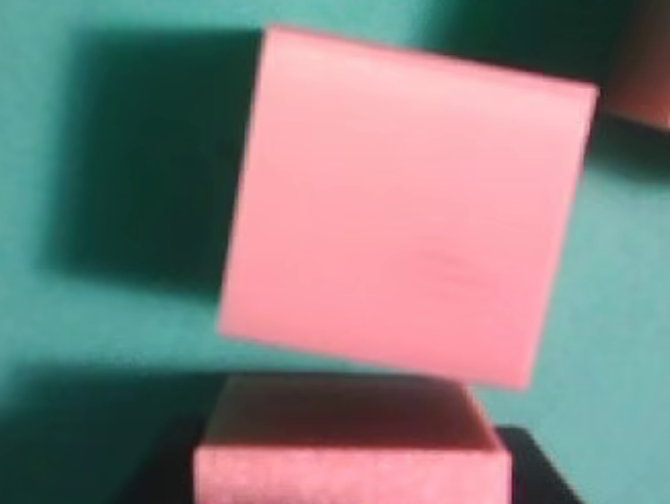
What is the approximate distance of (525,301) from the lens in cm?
9.4

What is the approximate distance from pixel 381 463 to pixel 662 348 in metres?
0.051

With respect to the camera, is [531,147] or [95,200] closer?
[531,147]

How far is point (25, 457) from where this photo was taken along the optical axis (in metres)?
0.131

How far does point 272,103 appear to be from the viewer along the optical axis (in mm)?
90

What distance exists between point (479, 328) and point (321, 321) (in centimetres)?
1.5

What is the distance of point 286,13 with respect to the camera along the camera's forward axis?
0.121m

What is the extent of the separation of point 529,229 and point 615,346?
0.043 metres

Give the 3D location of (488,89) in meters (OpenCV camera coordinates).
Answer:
(0.014, -0.015, 0.090)

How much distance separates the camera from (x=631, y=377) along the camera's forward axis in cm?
12.9

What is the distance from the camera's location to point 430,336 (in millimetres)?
94

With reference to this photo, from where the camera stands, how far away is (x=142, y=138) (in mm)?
124

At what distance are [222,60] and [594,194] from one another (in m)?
0.049

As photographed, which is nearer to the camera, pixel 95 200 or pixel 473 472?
pixel 473 472

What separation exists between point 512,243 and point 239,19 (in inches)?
1.92

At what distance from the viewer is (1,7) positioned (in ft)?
0.399

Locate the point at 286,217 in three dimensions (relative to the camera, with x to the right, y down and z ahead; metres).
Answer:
(-0.004, -0.003, 0.092)

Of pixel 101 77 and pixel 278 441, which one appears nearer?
pixel 278 441

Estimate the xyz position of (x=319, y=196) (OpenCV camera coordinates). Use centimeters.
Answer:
(-0.1, -0.5, 9.2)

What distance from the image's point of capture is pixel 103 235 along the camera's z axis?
125mm

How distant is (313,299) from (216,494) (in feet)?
0.071
